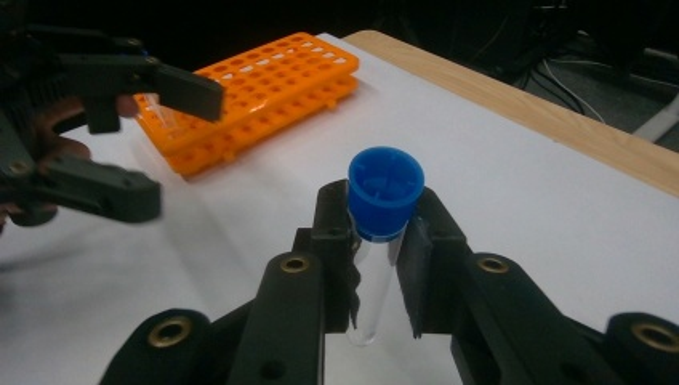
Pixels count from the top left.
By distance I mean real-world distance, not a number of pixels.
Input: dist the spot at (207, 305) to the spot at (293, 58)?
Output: ~11.7 inches
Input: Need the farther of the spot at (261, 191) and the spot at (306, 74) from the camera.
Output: the spot at (306, 74)
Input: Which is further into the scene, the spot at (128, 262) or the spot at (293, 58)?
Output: the spot at (293, 58)
